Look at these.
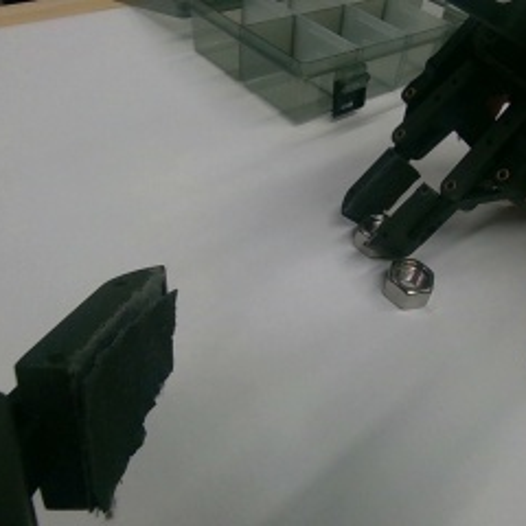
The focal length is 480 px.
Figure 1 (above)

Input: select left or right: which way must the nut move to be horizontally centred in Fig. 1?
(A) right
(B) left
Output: (B)
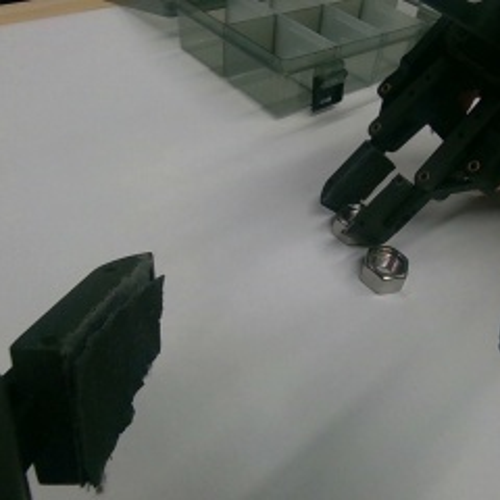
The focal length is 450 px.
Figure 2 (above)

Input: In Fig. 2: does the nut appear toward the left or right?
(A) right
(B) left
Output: (A)
